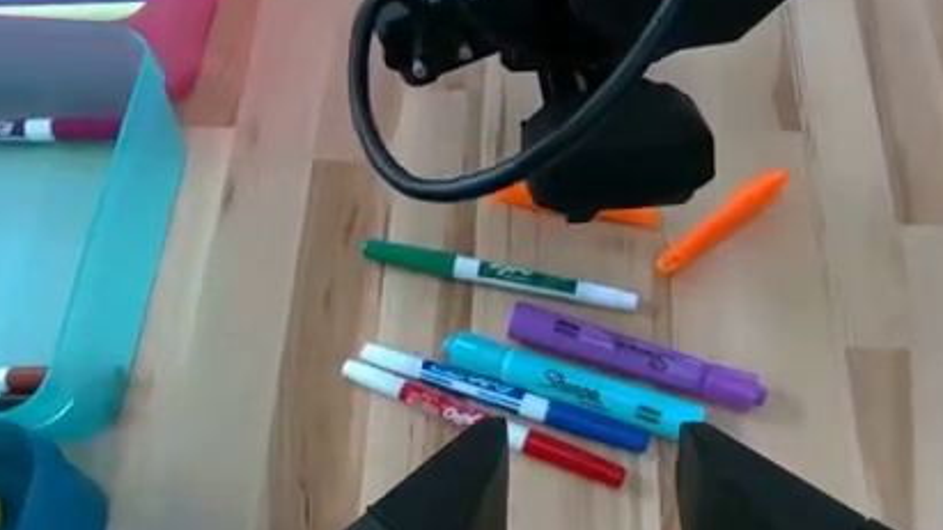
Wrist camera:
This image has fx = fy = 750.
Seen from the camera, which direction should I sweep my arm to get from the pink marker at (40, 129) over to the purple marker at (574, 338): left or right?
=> Right.
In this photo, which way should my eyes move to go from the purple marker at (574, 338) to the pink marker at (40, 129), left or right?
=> Left.
